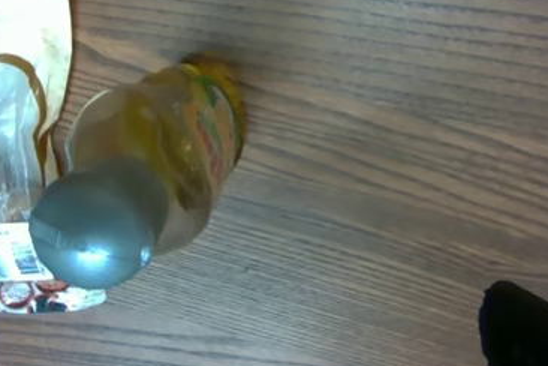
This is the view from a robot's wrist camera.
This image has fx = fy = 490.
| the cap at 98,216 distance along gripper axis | 25 millimeters |
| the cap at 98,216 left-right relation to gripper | Left |
